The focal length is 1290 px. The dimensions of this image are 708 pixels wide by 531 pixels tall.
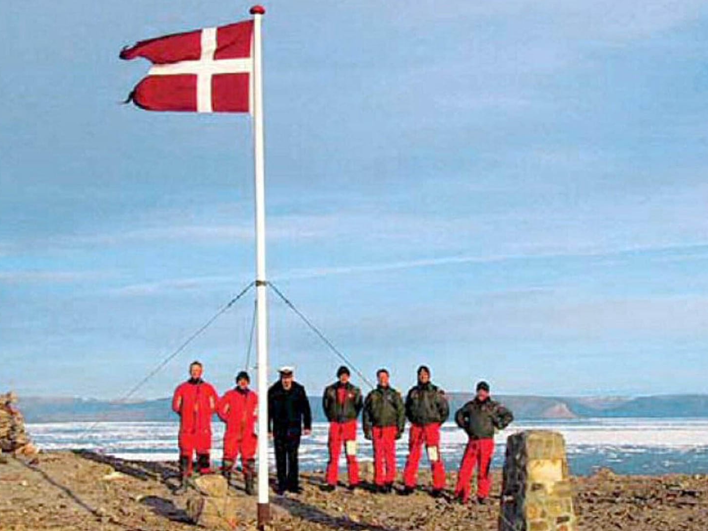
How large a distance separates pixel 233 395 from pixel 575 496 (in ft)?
19.1

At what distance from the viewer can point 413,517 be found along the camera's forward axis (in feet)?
60.3

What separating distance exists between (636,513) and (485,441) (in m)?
2.56

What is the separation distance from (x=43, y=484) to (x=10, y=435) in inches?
226

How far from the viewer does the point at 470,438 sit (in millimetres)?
20229

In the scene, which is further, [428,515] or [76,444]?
[76,444]

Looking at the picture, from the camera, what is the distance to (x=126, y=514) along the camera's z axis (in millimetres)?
17773

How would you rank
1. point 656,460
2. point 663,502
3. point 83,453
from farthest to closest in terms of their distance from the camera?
point 656,460, point 83,453, point 663,502

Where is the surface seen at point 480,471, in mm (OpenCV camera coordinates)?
(1989, 3224, 20231)

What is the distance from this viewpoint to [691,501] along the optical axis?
20.0 meters

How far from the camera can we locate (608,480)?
24.0 meters

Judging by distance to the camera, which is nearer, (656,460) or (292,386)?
(292,386)

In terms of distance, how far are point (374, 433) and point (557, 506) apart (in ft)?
23.5

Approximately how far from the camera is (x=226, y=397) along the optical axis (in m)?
20.2

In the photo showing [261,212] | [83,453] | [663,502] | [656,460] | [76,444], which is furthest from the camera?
[76,444]

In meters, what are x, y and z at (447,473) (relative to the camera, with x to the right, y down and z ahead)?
(1.96, 4.35, 27.03)

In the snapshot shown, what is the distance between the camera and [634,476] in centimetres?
2542

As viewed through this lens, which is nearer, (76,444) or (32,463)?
(32,463)

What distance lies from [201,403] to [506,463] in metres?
6.99

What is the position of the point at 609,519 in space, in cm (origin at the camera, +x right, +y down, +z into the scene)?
(359, 357, 1819)

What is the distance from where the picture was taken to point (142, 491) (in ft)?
66.6

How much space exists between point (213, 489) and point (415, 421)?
467 centimetres

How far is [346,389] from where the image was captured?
21.0 meters
